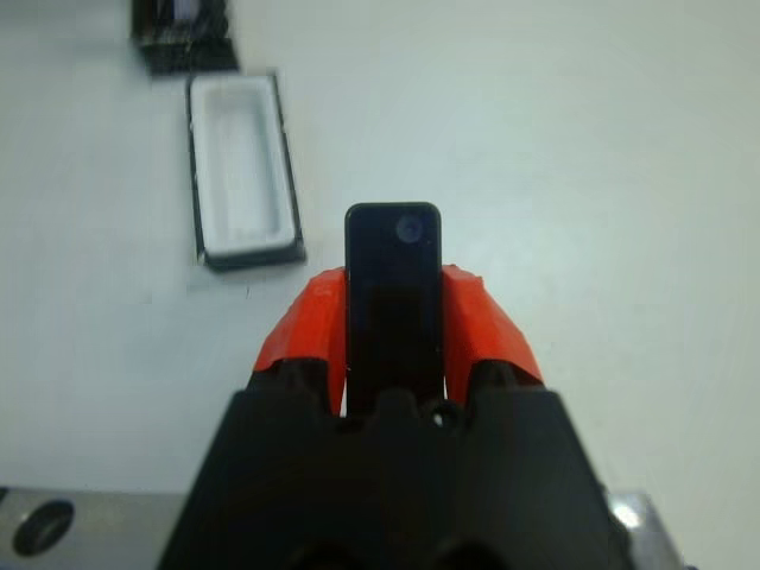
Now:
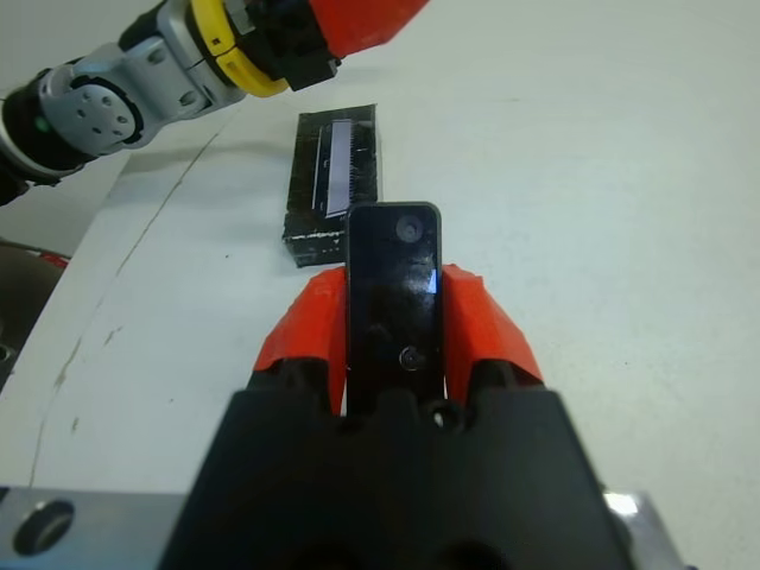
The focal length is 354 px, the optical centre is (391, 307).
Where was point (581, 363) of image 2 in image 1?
[412, 166]
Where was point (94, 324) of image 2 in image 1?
out of view
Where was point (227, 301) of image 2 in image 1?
[80, 123]
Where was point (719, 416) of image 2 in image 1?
[501, 196]
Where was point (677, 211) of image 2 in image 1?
[492, 51]
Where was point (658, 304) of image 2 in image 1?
[470, 122]
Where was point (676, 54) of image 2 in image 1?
out of view
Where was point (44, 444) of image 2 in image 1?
out of view
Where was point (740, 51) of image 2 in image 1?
out of view
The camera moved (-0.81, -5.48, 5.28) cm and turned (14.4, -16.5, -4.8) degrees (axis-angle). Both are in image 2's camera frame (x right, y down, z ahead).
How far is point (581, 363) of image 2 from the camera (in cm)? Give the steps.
Match in image 1: (412, 166)
Lens distortion: small
Without the rotation = (412, 166) rotated by (-14.4, 16.5, 4.8) degrees = (523, 263)
Parallax in y = 263 - 363 = -100 px
Pixels from centre = 263 - 307 = -44 px
Depth = (focal length * move down - pixels from centre * move ahead) / parallax = (354 * (-5.48) - (-44) * 5.28) / (-100) = (-1939.92 - (-232.32)) / (-100) = -1707.6 / (-100) = 17.1 cm
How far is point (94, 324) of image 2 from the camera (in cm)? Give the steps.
Match in image 1: out of view, so can't triangulate
Estimated depth ~ 20.8 cm
